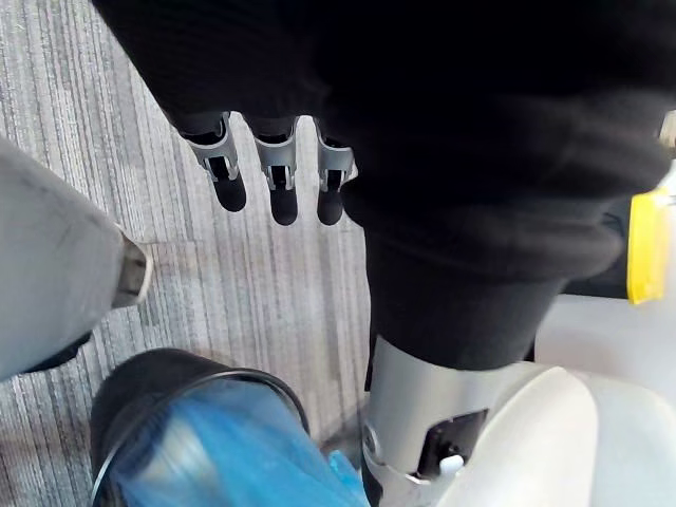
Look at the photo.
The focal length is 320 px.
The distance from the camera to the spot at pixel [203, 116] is 9.4 cm.
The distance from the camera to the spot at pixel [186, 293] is 50.4 cm.
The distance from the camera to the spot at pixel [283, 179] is 16.7 cm.
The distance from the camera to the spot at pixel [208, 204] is 52.1 cm.
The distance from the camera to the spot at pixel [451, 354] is 7.1 cm.
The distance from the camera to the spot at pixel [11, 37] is 36.4 cm.
